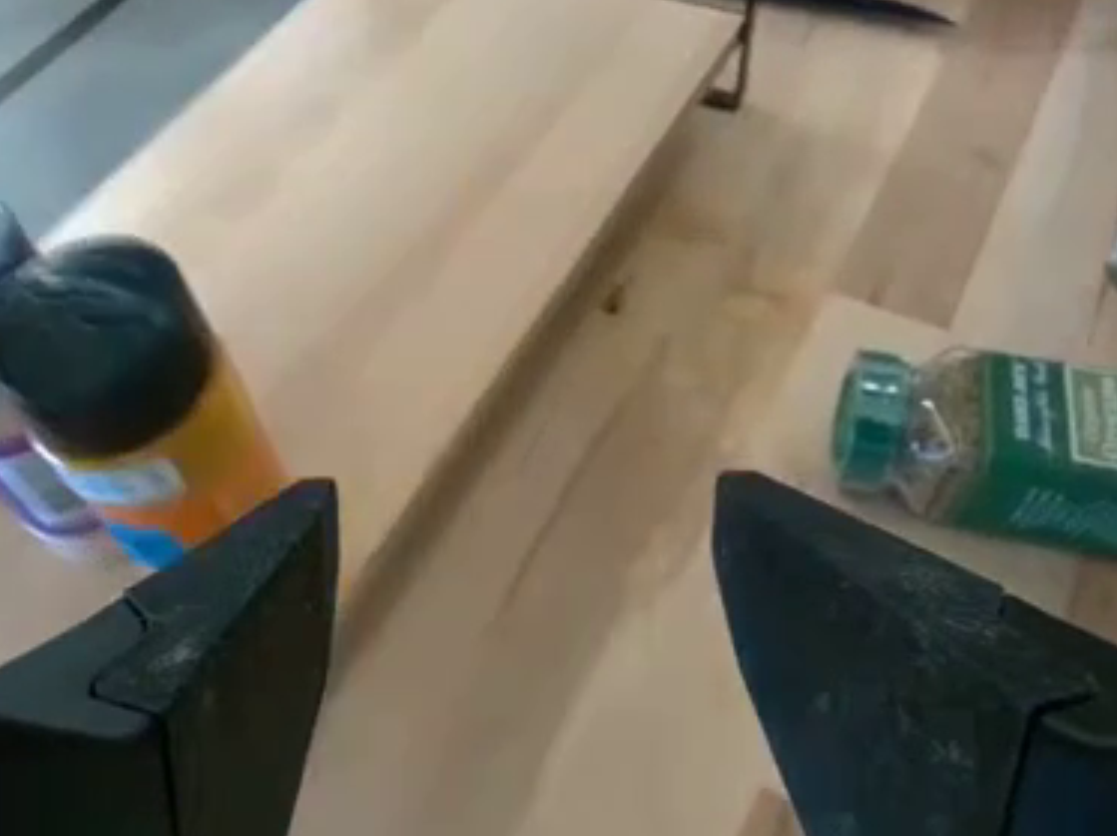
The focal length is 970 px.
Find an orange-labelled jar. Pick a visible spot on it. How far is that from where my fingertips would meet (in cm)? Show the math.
Where the fingertips would meet: at (519, 522), depth ≈ 11.0 cm
Orange-labelled jar: at (100, 346), depth ≈ 19.3 cm
Forward = object depth − fingertip depth = 19.3 − 11.0 = 8.3 cm
Right of the fingertips ≈ -7.6 cm
Down from the fingertips ≈ -2.0 cm
Distance = √(forward² + right² + down²) = √(8.3² + (-7.6)² + (-2.0)²) = 11.4 cm
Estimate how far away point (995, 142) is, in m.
0.404
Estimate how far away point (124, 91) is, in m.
1.952
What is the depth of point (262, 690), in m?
0.076
